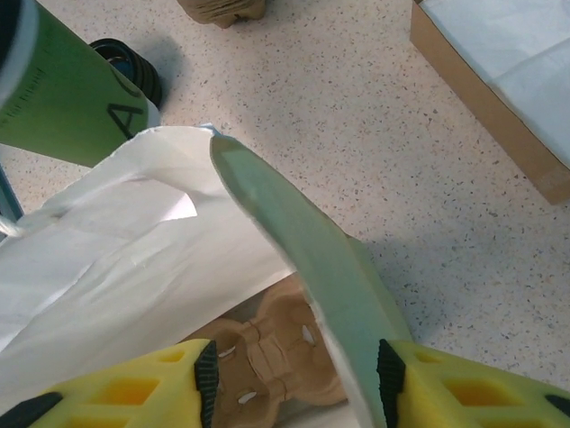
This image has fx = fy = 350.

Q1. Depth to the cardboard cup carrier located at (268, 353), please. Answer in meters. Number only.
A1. 0.308

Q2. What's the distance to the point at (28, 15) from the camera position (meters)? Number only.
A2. 0.160

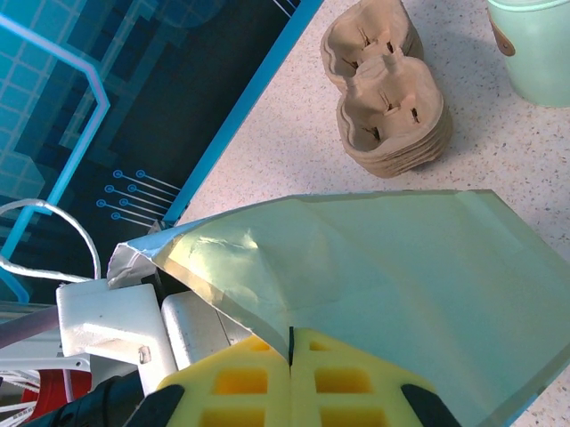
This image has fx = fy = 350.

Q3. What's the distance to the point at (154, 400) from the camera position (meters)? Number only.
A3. 0.059

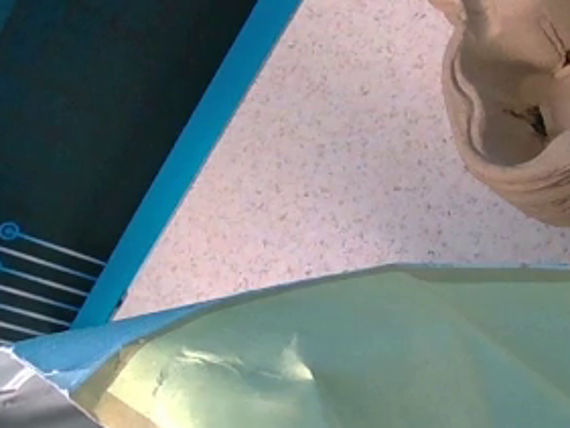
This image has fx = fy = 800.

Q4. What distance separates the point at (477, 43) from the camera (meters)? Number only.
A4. 0.386

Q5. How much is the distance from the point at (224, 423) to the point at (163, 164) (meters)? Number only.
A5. 0.688

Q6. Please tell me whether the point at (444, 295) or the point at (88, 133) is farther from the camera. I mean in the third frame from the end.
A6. point at (444, 295)

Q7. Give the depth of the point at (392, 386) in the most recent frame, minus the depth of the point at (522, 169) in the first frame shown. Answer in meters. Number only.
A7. -0.186

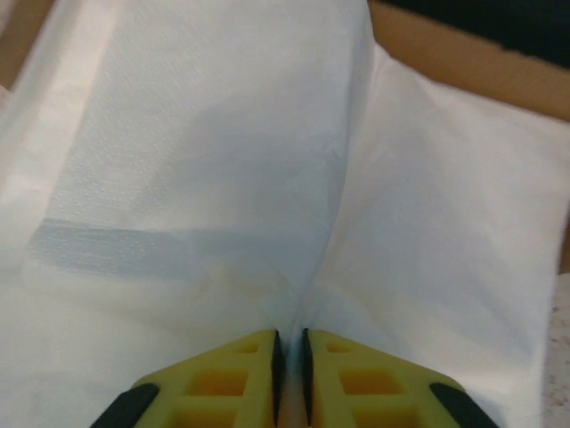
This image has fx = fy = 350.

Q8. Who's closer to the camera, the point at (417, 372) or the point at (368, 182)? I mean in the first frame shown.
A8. point at (417, 372)

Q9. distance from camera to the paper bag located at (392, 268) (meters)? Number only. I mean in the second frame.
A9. 0.143

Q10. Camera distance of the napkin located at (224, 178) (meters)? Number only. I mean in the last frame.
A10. 0.117

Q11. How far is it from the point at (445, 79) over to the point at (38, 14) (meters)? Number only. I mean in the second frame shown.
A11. 0.578

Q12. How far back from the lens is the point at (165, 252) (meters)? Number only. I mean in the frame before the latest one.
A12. 0.701

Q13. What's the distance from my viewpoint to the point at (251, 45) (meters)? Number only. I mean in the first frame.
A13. 0.405

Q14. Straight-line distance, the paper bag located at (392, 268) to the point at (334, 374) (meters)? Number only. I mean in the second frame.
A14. 0.081

